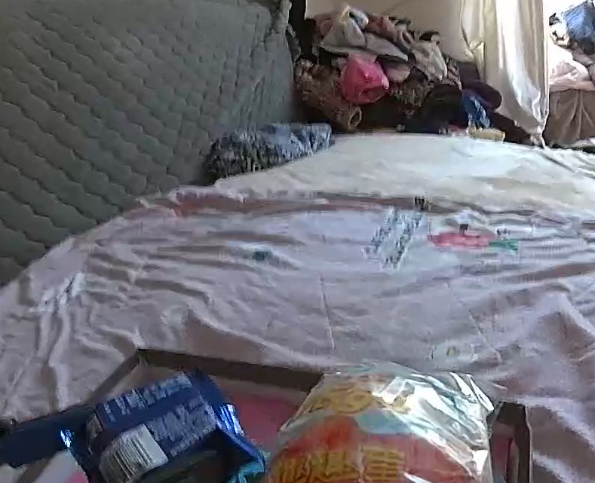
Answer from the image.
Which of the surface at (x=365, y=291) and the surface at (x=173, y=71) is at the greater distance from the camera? the surface at (x=173, y=71)
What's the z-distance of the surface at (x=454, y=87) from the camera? 167 cm
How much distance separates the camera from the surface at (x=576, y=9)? 219 cm
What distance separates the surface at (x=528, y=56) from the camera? 200 cm
